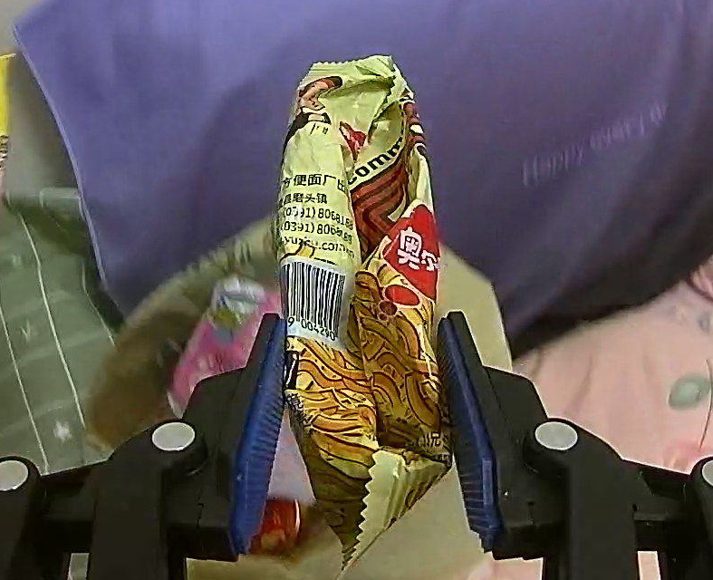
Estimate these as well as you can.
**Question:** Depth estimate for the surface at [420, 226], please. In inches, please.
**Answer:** About 5.2in

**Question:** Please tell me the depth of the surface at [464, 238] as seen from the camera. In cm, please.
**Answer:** About 58.4cm

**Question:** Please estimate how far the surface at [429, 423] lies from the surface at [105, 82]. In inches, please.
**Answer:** About 16.6in

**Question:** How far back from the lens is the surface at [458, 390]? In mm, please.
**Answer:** About 100mm

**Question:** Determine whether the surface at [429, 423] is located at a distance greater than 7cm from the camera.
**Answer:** Yes

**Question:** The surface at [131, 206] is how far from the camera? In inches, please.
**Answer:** About 16.5in

